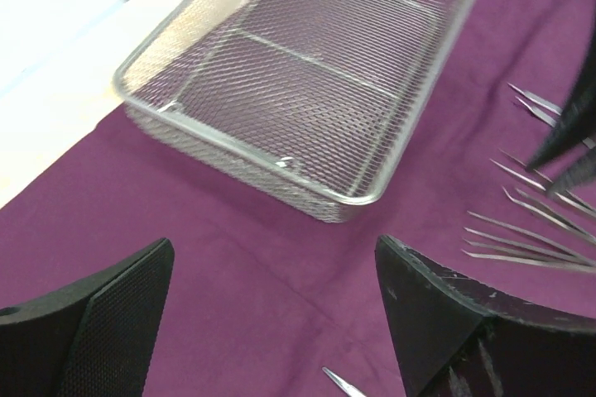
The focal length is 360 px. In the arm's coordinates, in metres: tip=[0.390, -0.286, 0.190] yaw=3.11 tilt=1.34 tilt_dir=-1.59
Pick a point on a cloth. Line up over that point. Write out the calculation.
Cloth: pixel (274, 313)
Where the gripper would land: (277, 312)
Offset right in the image ~ -0.002 m
Offset up in the image ~ -0.001 m
Image right, in the arm's axes = (cos(yaw), sin(yaw)) = (cos(3.11), sin(3.11)) = (-1.000, 0.032)
Image up, in the arm's axes = (-sin(yaw), cos(yaw)) = (-0.032, -1.000)
Move = offset right * image right + offset up * image up = -0.002 * (-1.000, 0.032) + (-0.001) * (-0.032, -1.000) = (0.002, 0.001) m
Target = tip + move = (0.390, -0.286) + (0.002, 0.001) = (0.392, -0.285) m
Length of the move = sqrt(0.002**2 + 0.001**2) = 0.002 m
Lined up before the move (within 0.02 m)? 0.002 < 0.02, so yes
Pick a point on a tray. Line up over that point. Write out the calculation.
Tray: pixel (279, 86)
Where the gripper would land: (277, 312)
Offset right in the image ~ 0.002 m
Offset up in the image ~ 0.238 m
Image right, in the arm's axes = (cos(yaw), sin(yaw)) = (cos(3.11), sin(3.11)) = (-1.000, 0.032)
Image up, in the arm's axes = (-sin(yaw), cos(yaw)) = (-0.032, -1.000)
Move = offset right * image right + offset up * image up = 0.002 * (-1.000, 0.032) + 0.238 * (-0.032, -1.000) = (-0.010, -0.238) m
Target = tip + move = (0.390, -0.286) + (-0.010, -0.238) = (0.380, -0.524) m
Length of the move = sqrt((-0.010)**2 + (-0.238)**2) = 0.238 m
Lined up before the move (within 0.02 m)? 0.238 >= 0.02, so no
